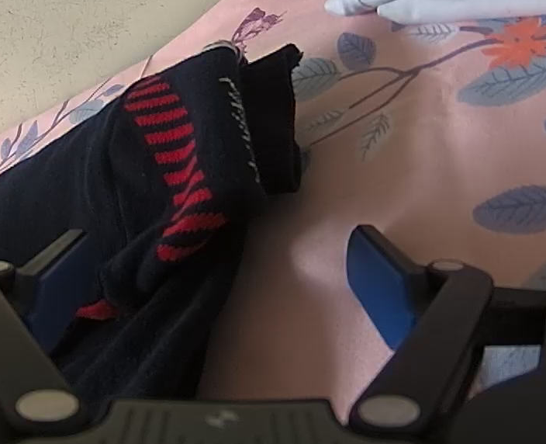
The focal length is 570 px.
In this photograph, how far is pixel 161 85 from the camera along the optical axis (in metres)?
0.214

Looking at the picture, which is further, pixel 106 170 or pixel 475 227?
pixel 106 170

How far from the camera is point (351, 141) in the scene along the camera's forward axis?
21.7 cm

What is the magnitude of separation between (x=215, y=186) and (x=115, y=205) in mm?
52

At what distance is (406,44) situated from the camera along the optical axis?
0.234m

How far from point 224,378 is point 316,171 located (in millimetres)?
88

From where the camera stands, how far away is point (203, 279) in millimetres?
186

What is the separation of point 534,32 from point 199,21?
323 mm

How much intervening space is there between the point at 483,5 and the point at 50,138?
1.362 ft

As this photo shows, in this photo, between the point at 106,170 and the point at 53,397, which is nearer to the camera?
the point at 53,397

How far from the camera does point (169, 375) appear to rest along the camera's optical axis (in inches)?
6.47

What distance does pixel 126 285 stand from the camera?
0.591 feet

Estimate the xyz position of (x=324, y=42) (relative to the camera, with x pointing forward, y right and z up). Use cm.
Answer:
(27.6, 2.7, 8.9)

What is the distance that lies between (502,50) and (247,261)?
12.1cm

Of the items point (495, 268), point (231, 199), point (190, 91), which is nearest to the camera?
point (495, 268)

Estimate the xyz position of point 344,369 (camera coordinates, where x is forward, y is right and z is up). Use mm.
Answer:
(149, 19, -40)

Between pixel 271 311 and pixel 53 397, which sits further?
pixel 271 311

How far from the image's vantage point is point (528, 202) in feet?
0.484

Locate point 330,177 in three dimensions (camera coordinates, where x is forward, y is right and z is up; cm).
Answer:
(21.0, 2.1, 1.6)

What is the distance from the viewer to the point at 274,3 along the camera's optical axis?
36.0 centimetres

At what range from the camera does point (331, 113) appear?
238 mm

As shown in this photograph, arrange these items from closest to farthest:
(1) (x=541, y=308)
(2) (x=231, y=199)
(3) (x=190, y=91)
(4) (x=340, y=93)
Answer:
(1) (x=541, y=308) < (2) (x=231, y=199) < (3) (x=190, y=91) < (4) (x=340, y=93)
